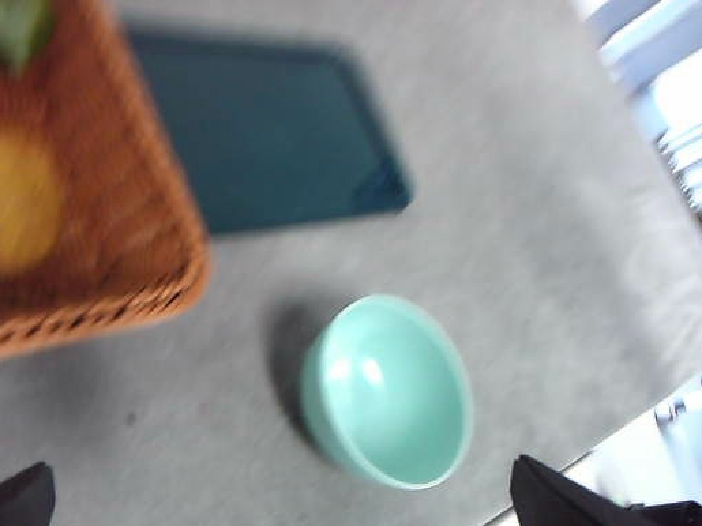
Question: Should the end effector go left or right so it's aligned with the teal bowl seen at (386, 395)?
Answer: Right.

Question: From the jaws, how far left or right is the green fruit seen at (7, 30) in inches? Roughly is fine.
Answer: Left by 6 inches.

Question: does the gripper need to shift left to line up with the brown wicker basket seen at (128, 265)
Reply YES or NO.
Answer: YES.

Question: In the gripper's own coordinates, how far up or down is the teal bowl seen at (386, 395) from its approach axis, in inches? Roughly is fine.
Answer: Down by 5 inches.

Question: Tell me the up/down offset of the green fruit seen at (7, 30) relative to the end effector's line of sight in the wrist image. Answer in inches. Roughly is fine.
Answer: Up by 4 inches.

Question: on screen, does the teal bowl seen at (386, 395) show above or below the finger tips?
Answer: Above.

